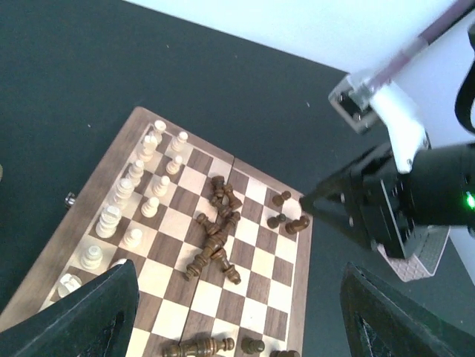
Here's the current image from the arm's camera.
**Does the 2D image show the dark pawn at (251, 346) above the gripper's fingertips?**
No.

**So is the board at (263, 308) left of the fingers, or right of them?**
Easy: right.

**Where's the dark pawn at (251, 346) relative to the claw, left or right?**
Going by the photo, right.

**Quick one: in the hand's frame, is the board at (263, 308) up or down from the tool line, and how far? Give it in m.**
For the arm to point straight at the board at (263, 308), its up/down shift in the end effector's frame is 0.200 m down.

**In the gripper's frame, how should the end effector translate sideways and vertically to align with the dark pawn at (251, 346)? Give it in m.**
Move 0.010 m to the right and 0.200 m down.

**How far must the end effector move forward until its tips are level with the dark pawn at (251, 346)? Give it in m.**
Still 0.115 m.

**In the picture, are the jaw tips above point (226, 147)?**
No.

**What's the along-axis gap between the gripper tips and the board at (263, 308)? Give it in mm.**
161 mm from the fingertips.

